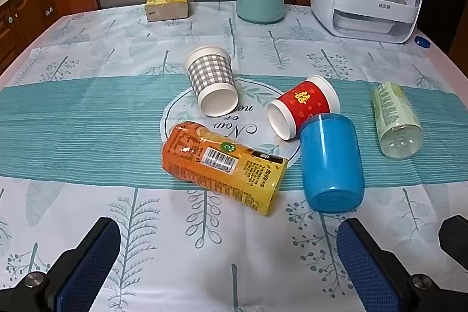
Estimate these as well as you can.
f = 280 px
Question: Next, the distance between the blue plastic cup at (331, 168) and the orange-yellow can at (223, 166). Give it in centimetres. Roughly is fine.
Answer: About 11 centimetres, straight-line.

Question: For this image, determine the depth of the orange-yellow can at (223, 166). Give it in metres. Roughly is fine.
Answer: It's roughly 0.27 metres from the lens.

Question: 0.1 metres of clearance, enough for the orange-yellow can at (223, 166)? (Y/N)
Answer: Y

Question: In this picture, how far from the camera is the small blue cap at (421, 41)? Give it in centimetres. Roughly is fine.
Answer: Roughly 60 centimetres.

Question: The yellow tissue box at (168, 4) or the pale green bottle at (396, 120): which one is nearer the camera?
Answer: Looks like the pale green bottle.

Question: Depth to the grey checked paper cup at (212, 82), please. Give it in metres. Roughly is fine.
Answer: Estimated at 0.36 metres.

